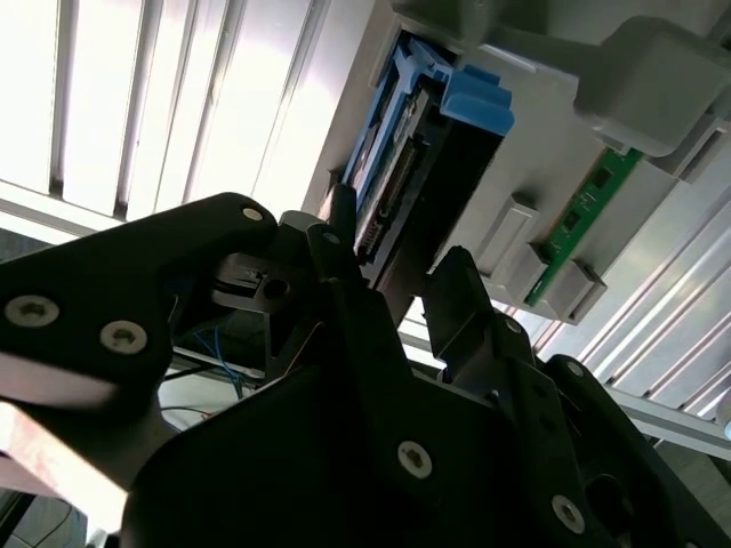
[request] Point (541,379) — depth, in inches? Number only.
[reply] 3.8
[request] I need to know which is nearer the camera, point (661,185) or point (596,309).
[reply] point (661,185)
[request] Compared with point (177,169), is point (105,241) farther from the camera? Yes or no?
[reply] no
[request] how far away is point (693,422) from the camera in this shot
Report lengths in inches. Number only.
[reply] 15.7
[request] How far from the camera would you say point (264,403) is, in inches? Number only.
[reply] 2.8
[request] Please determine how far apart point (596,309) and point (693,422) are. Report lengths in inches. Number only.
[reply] 6.8
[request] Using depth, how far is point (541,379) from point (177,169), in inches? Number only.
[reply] 10.0
